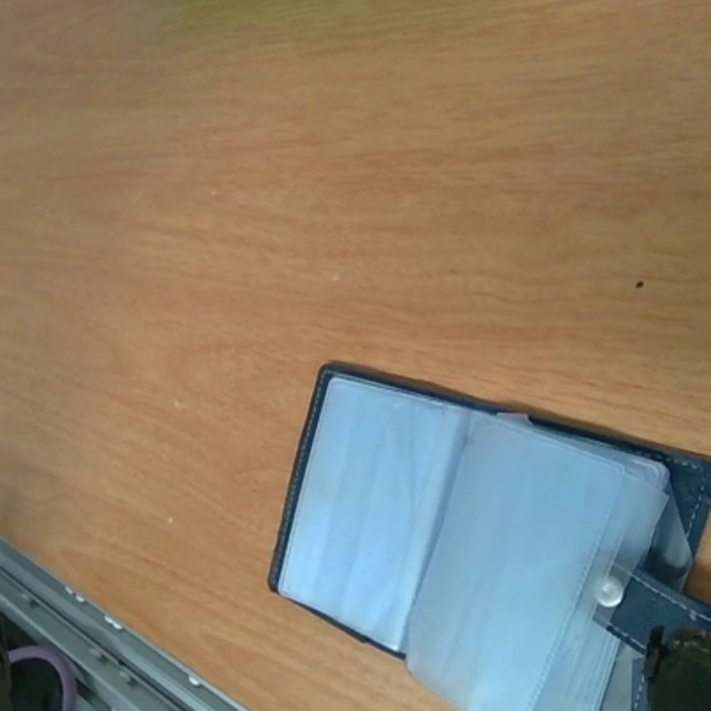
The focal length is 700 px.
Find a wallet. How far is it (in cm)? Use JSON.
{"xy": [505, 547], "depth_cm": 23.0}
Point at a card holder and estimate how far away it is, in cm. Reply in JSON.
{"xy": [657, 581], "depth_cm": 20.2}
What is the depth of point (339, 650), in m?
0.290
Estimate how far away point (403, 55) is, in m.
0.292
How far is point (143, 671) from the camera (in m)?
0.374
